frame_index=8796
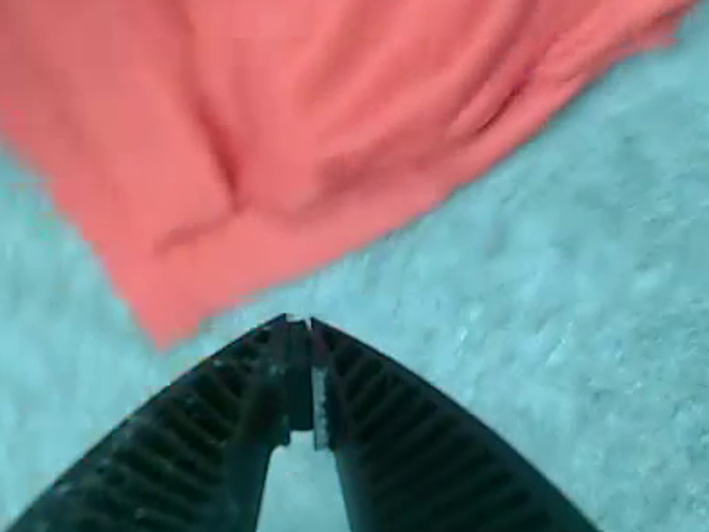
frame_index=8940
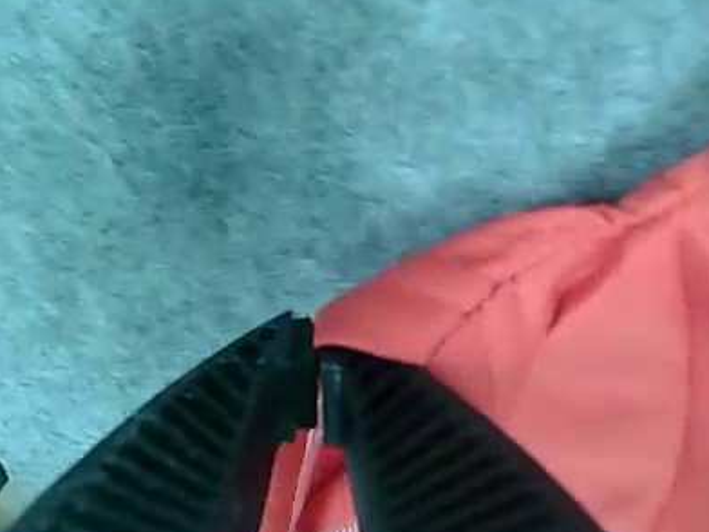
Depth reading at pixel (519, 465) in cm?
9.9
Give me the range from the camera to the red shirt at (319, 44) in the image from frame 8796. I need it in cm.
22.1
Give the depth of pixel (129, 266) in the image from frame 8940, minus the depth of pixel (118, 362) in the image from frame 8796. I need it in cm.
-8.0
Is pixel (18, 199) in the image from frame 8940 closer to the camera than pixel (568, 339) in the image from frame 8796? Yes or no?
Yes.
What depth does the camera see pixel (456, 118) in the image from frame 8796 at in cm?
22.8
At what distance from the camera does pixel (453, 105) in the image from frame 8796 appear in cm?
22.6
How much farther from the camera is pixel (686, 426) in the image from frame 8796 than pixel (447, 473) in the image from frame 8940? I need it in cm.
16.9
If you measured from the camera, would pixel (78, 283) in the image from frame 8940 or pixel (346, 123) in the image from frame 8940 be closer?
pixel (346, 123) in the image from frame 8940
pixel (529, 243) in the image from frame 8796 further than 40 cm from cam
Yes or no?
No.
